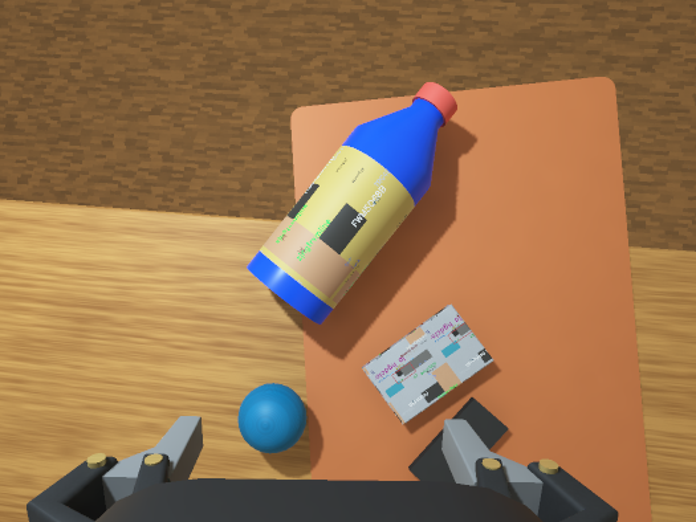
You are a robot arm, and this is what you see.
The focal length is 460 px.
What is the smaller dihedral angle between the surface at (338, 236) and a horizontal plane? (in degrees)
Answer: 16
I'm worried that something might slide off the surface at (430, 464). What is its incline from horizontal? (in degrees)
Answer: 0
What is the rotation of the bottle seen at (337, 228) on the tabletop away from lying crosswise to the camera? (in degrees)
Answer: 52
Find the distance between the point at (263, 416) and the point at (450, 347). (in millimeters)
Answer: 145
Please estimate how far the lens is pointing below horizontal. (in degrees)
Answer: 83
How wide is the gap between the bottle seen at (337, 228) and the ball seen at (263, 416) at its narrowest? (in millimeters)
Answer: 53
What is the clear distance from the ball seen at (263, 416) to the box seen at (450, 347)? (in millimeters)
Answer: 51
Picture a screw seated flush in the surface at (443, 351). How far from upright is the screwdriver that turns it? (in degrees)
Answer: 0
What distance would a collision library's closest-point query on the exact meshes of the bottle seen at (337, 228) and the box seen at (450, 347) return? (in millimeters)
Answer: 47
